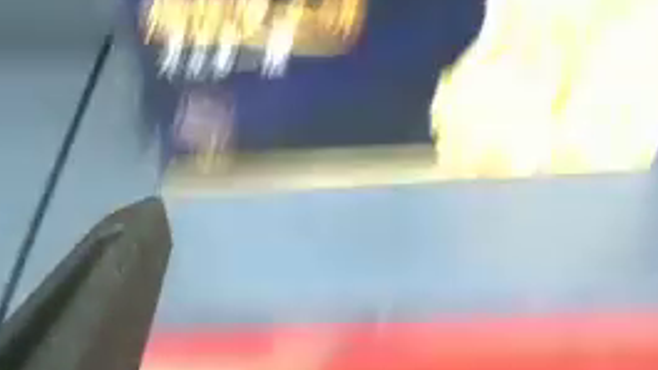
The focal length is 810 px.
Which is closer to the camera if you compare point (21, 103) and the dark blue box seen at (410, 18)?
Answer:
the dark blue box seen at (410, 18)
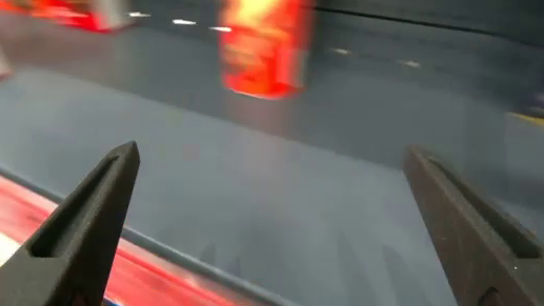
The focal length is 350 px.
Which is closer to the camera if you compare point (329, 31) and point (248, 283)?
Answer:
point (248, 283)
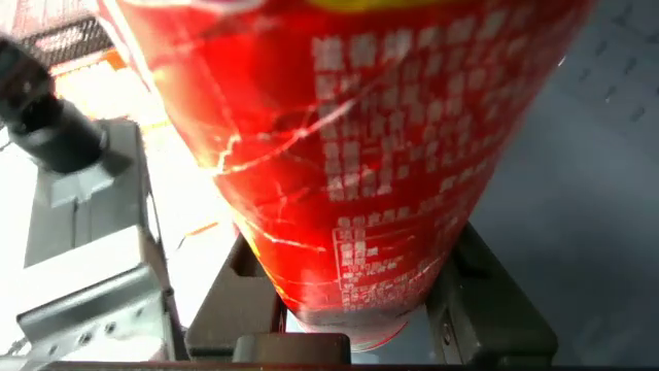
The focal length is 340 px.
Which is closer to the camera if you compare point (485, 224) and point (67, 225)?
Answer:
point (485, 224)
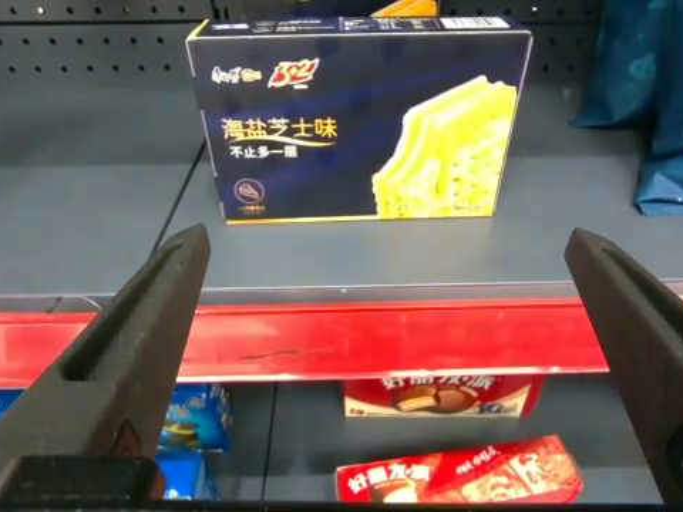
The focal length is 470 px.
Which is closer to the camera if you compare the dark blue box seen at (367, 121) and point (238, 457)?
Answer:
the dark blue box seen at (367, 121)
